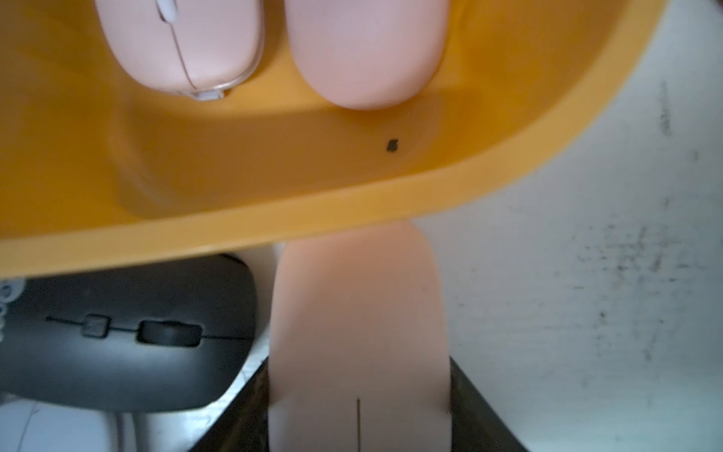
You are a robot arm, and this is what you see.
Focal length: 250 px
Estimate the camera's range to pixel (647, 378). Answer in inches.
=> 3.9 inches
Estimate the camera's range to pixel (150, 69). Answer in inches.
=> 3.4 inches
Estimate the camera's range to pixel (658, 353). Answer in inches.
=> 3.9 inches
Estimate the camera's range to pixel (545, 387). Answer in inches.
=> 4.0 inches
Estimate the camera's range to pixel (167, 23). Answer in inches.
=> 3.3 inches
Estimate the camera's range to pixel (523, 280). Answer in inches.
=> 4.0 inches
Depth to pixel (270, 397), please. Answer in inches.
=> 2.9 inches
